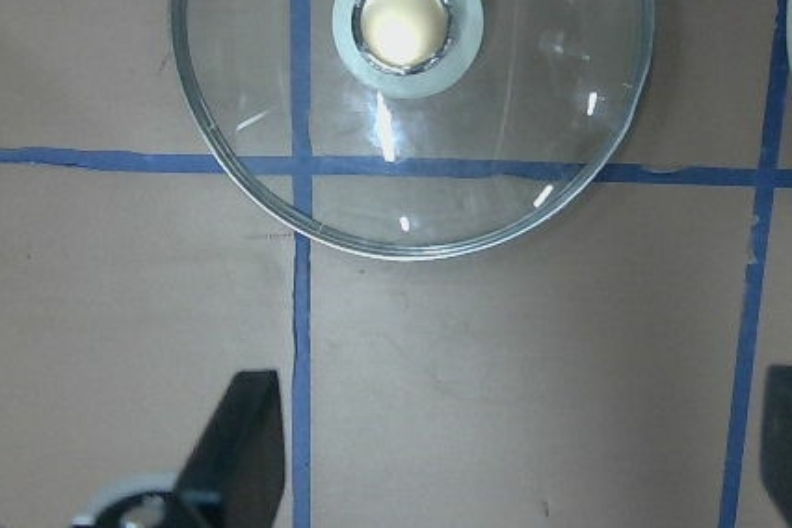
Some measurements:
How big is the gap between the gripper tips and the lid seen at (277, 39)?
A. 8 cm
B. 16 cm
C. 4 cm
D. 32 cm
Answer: D
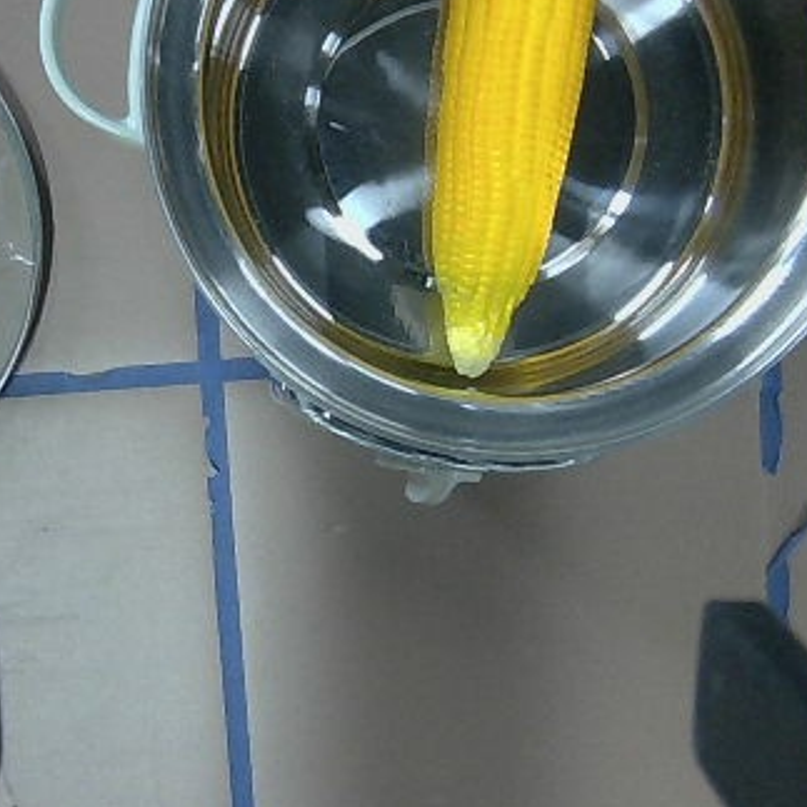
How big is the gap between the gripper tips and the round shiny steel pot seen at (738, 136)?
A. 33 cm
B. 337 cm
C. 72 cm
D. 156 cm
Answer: A
